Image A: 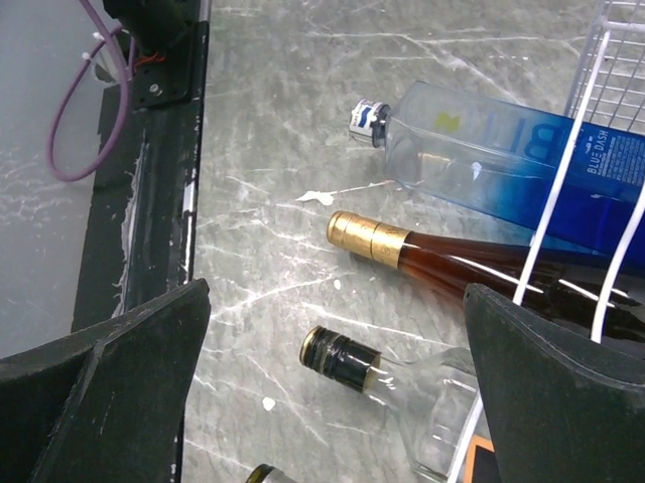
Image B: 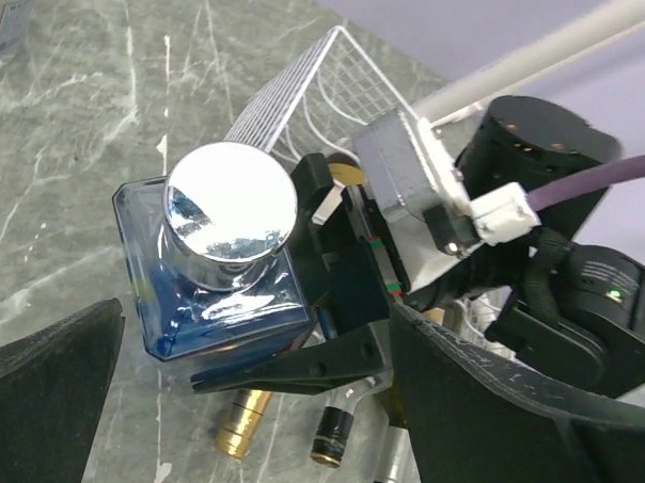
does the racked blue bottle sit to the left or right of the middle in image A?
right
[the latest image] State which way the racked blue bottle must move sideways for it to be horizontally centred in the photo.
right
